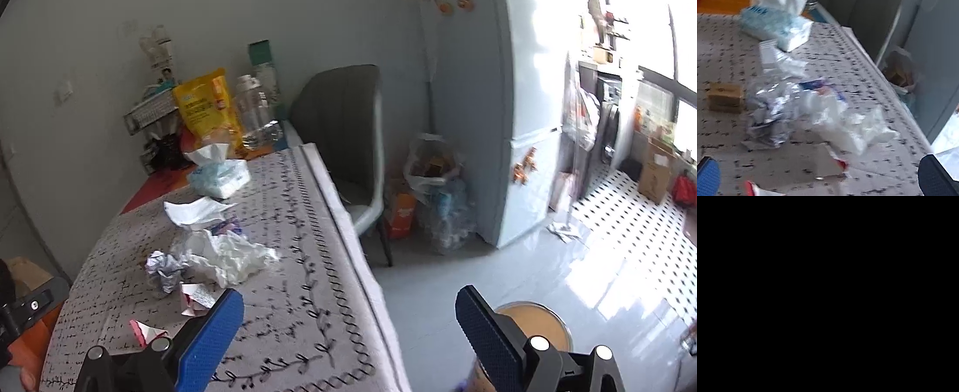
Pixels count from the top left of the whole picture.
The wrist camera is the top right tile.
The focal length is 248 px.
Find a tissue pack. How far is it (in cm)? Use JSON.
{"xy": [777, 25], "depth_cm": 49.5}
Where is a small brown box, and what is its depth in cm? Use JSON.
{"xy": [725, 97], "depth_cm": 31.0}
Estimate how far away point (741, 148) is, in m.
0.29
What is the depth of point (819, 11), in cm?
78.9
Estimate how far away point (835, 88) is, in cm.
44.0
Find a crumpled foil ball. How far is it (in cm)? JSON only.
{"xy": [767, 113], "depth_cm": 26.7}
